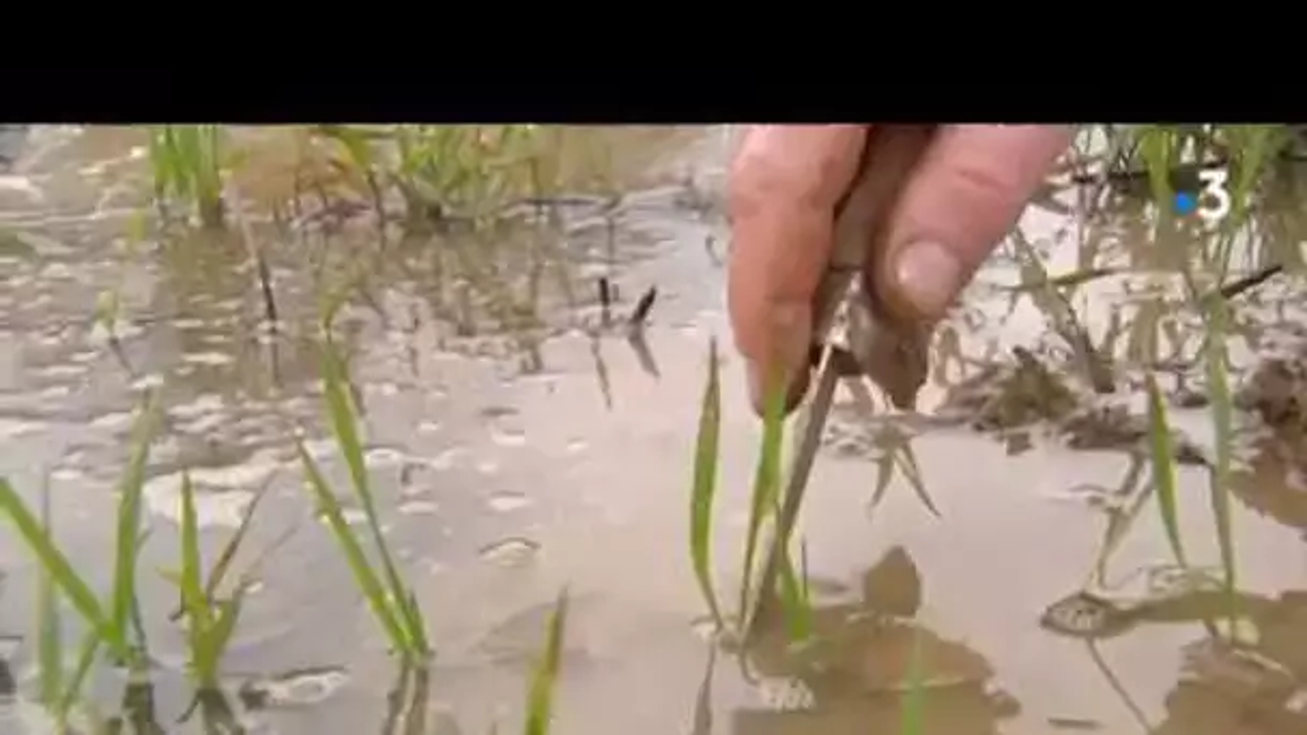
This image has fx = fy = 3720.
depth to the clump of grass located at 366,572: 33.2 inches.
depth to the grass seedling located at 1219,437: 36.6 inches.
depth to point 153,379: 40.2 inches.
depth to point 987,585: 34.9 inches.
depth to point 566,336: 42.0 inches.
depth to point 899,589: 34.9 inches.
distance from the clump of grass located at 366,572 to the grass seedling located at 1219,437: 8.9 inches.
